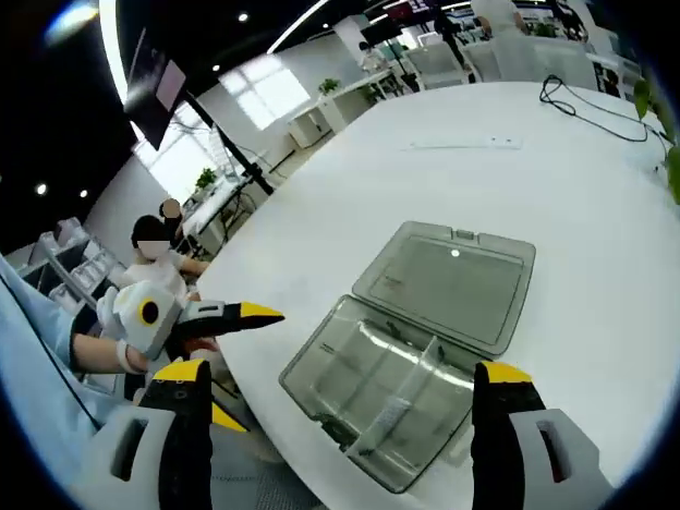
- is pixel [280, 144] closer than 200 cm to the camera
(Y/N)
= N.
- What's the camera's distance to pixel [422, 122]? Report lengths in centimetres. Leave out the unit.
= 55.0
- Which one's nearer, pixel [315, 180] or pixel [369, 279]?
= pixel [369, 279]
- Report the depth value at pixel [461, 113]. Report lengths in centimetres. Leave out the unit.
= 48.0
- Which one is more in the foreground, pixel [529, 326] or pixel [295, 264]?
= pixel [529, 326]
